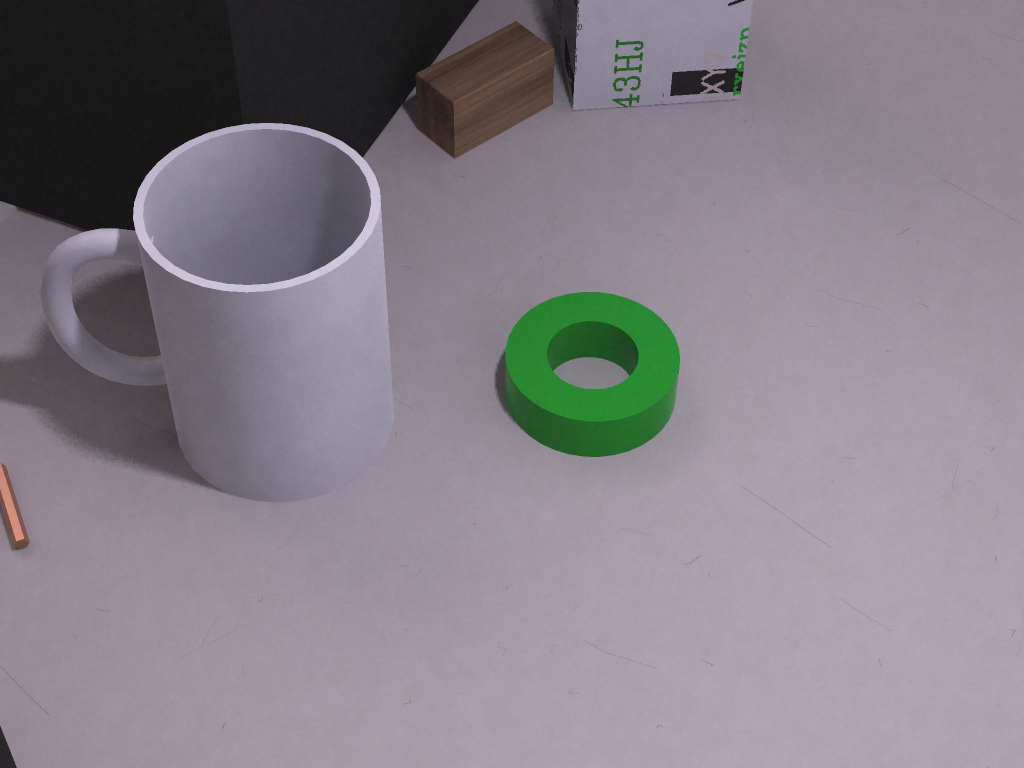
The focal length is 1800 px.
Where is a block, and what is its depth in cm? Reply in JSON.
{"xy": [485, 89], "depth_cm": 70.7}
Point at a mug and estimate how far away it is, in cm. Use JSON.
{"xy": [258, 351], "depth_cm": 54.9}
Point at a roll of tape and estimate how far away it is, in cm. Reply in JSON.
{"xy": [583, 409], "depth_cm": 61.0}
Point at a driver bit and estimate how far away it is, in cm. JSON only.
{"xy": [12, 511], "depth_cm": 59.7}
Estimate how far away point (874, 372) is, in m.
0.648
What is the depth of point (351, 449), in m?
0.601
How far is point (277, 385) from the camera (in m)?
0.562
